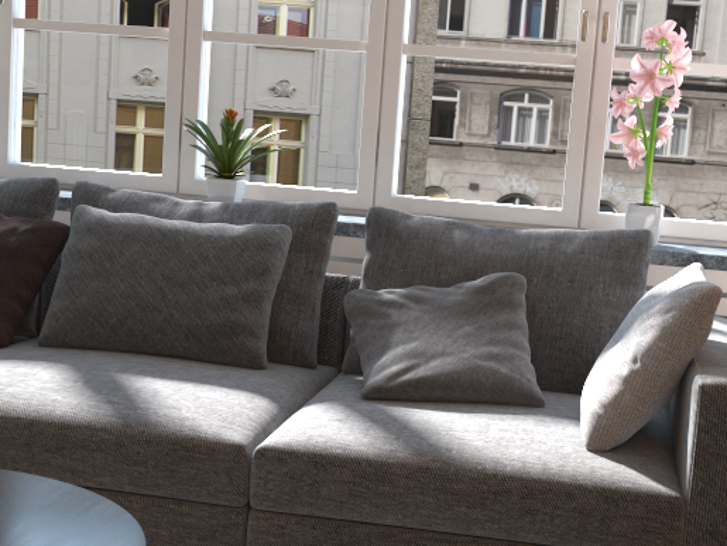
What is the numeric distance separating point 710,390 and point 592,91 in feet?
5.54

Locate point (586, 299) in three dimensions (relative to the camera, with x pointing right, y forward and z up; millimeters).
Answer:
(613, 3412, -74)

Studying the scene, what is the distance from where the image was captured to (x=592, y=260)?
136 inches

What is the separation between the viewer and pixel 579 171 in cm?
405

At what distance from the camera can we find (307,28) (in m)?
59.9

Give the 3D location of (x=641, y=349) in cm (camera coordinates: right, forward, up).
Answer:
(63, 280, -17)

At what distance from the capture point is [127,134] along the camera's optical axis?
62.2 m

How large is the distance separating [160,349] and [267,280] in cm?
35

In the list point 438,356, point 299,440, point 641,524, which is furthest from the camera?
point 438,356

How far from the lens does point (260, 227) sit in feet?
11.7

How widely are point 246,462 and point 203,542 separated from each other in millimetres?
210

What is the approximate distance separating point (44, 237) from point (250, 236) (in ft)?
2.02

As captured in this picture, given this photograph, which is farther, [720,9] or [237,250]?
[720,9]

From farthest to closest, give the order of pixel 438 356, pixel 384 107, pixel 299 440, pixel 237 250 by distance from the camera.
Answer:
pixel 384 107
pixel 237 250
pixel 438 356
pixel 299 440

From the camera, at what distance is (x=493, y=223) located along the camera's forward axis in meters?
4.15

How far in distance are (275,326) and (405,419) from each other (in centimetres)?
71

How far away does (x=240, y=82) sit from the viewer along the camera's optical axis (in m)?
60.9

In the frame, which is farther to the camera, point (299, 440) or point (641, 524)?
point (299, 440)

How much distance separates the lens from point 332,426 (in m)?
2.89

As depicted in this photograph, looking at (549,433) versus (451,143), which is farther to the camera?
(451,143)

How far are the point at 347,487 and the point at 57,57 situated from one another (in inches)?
2469

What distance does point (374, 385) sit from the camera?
3.12 meters

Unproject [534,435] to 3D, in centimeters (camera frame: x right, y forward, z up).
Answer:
(40, 289, -38)
